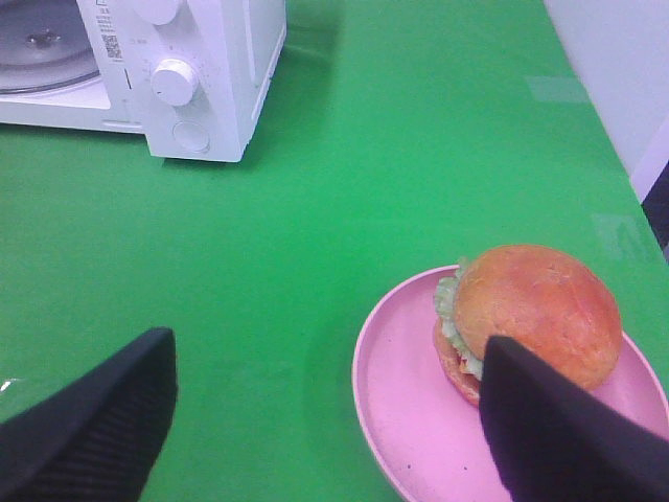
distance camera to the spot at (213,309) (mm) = 430
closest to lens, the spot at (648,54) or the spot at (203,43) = spot at (203,43)
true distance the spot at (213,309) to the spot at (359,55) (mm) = 421
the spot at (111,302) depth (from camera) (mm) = 432
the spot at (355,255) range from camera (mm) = 472
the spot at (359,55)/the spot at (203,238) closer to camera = spot at (203,238)
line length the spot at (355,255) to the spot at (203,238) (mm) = 141
